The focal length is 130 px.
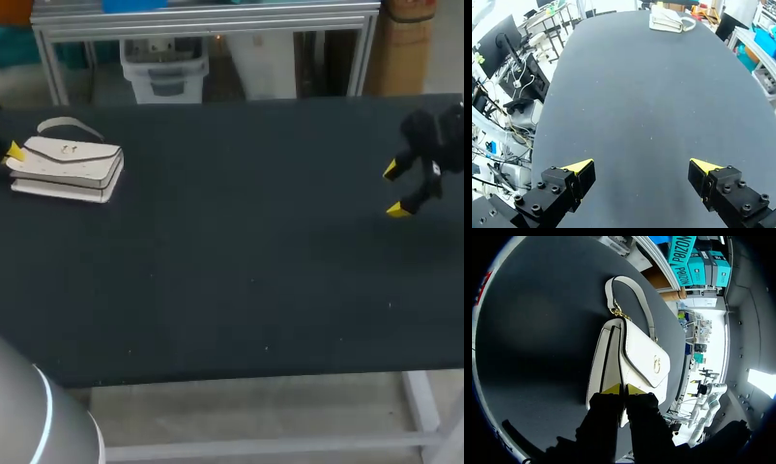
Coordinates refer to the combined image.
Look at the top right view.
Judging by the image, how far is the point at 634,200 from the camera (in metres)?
0.190

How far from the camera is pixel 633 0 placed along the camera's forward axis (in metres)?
1.954

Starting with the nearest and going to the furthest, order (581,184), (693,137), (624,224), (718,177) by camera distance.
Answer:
(718,177) → (581,184) → (624,224) → (693,137)

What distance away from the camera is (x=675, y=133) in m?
0.241

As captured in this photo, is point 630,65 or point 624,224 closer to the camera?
point 624,224

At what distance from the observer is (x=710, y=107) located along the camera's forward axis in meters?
0.259

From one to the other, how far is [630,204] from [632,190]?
0.027 m

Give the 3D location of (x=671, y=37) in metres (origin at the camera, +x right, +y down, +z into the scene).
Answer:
(0.174, -0.290, 0.424)

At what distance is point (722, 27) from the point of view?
3.391 ft

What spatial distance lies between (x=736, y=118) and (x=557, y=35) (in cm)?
200.5

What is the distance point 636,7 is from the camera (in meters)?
2.073

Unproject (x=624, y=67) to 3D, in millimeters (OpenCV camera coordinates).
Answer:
(0, -129, 353)

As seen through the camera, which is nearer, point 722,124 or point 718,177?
point 718,177

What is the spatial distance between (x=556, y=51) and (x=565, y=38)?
0.703 metres

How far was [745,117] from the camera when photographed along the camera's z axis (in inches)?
9.05

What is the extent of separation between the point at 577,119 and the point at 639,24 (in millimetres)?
511

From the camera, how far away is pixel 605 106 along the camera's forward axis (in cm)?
29.1

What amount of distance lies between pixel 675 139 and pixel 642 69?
20.3 centimetres

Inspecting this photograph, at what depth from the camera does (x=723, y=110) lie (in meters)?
0.250

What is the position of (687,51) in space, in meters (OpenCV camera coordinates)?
(0.205, -0.207, 0.371)

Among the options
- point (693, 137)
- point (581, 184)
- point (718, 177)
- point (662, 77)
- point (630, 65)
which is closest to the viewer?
point (718, 177)

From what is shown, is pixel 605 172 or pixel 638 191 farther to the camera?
pixel 605 172

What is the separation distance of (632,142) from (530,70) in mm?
1324
